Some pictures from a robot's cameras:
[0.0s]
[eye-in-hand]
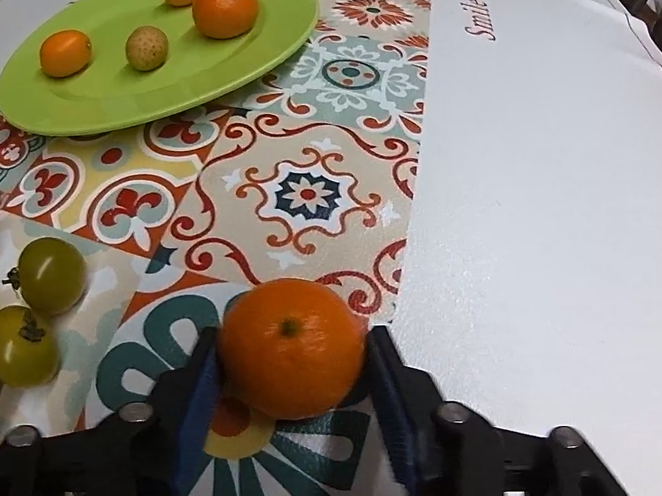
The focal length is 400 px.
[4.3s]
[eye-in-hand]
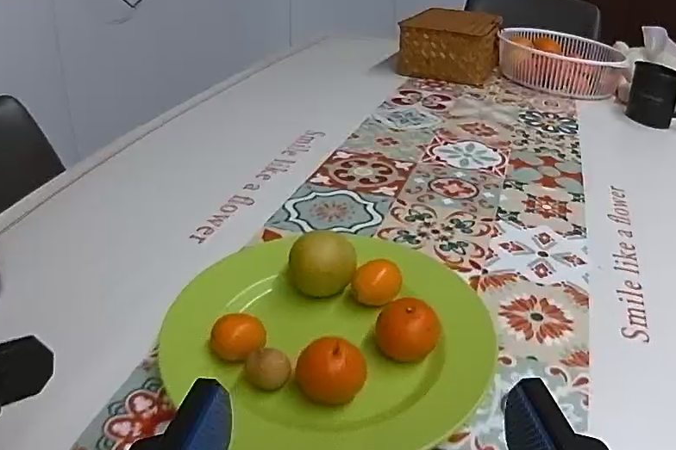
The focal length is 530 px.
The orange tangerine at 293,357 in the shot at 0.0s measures 0.040 m across.
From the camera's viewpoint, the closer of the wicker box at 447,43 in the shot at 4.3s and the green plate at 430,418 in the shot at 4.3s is the green plate.
